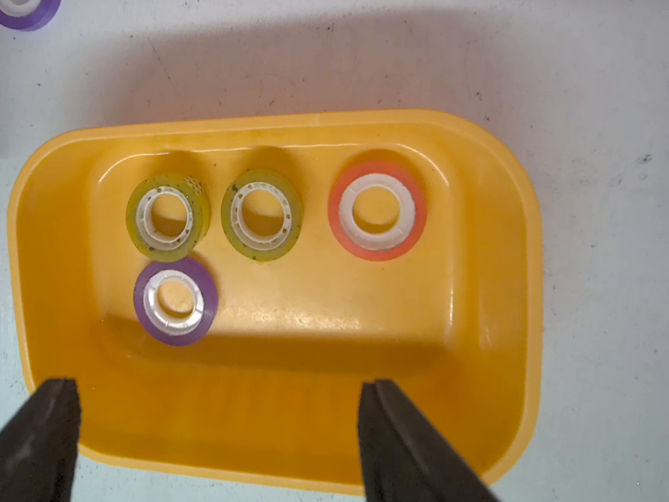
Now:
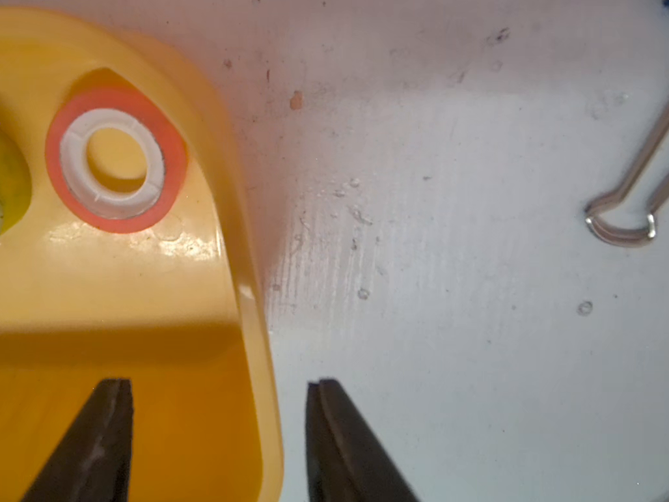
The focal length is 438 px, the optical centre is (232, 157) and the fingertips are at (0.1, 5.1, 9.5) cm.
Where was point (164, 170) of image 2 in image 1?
[414, 219]
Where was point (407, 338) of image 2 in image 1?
[571, 369]
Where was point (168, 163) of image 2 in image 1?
[418, 214]
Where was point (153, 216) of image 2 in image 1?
[399, 251]
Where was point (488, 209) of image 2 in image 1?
[636, 273]
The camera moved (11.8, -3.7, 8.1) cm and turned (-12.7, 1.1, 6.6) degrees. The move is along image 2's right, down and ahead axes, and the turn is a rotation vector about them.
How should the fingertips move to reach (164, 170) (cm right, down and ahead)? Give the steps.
In image 1: (414, 219)
Lens distortion: small
Corrected for the turn = (414, 219) rotated by (12.7, -1.1, -6.6) degrees = (404, 101)
Parallax in x = 404 - 164 = 240 px
Pixels from centre = 404 - 232 = 172 px
Depth = (focal length · move right - pixels from centre · move ahead) / parallax = (438 · 11.8 - 172 · 8.1) / 240 = (5168.4 - 1393.2) / 240 = 3775.2 / 240 = 15.7 cm
Right of the camera = (x - centre x) · depth / focal length = (164 - 232) · 15.7 / 438 = -2.4 cm
Down from the camera = (y - centre y) · depth / focal length = (170 - 157) · 15.7 / 438 = 0.5 cm
Offset = (right, down, depth) - fingertips = (-2.4, 0.5, 15.7) - (0.1, 5.1, 9.5) = (-2.5, -4.6, 6.2) cm
Between the fingers? no
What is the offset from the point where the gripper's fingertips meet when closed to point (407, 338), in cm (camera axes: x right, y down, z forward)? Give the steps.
In image 1: (571, 369)
Lens distortion: small
Corrected for the turn = (571, 369) rotated by (12.7, -1.1, -6.6) degrees = (551, 222)
Parallax in x = 551 - 407 = 144 px
Pixels from centre = 551 - 232 = 319 px
Depth = (focal length · move right - pixels from centre · move ahead) / parallax = (438 · 11.8 - 319 · 8.1) / 144 = (5168.4 - 2583.9) / 144 = 2584.5 / 144 = 17.9 cm
Right of the camera ≈ 7.2 cm
Down from the camera ≈ 6.9 cm
Offset = (right, down, depth) - fingertips = (7.2, 6.9, 17.9) - (0.1, 5.1, 9.5) = (7.1, 1.8, 8.4) cm
Between the fingers? no
